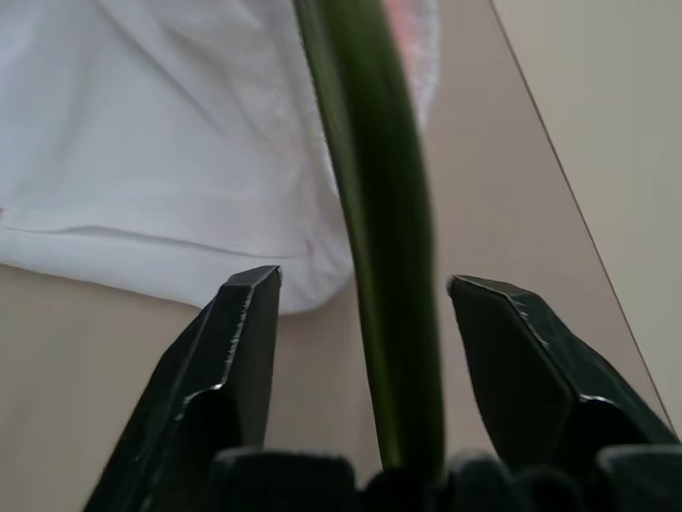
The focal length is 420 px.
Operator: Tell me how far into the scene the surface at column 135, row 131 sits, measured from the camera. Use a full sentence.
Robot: Looking through the camera, the surface at column 135, row 131 is about 0.18m away.
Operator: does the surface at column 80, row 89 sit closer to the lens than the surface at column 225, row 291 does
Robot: no
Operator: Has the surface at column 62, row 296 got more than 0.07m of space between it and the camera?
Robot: yes
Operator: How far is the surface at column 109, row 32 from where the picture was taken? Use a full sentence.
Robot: The scene depth at the surface at column 109, row 32 is 0.19m.
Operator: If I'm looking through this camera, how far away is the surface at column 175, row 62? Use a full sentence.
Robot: The estimated depth of the surface at column 175, row 62 from the camera is 0.19m.
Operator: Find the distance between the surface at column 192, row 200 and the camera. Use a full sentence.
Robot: From where the picture was taken, the surface at column 192, row 200 is about 0.18m away.
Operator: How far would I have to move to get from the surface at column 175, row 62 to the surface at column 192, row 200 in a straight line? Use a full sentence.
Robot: distance from the surface at column 175, row 62 to the surface at column 192, row 200 is roughly 0.07m
